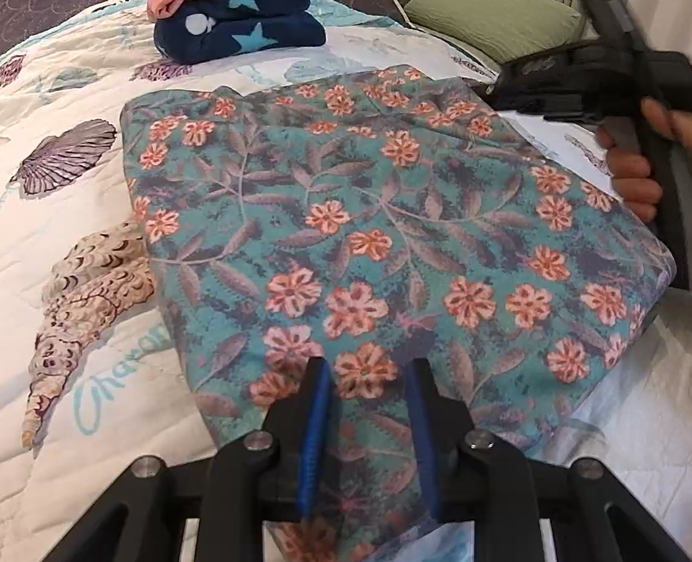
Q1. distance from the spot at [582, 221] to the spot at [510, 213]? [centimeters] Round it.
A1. The actual distance between the spot at [582, 221] and the spot at [510, 213] is close to 4 centimeters.

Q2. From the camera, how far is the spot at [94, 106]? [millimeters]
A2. From the viewpoint of this photo, the spot at [94, 106] is 297 millimeters away.

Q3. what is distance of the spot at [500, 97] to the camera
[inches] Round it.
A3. Seen from the camera, the spot at [500, 97] lies at a depth of 8 inches.

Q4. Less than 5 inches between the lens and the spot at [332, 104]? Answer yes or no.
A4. no

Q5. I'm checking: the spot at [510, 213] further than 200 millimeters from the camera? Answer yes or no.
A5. no

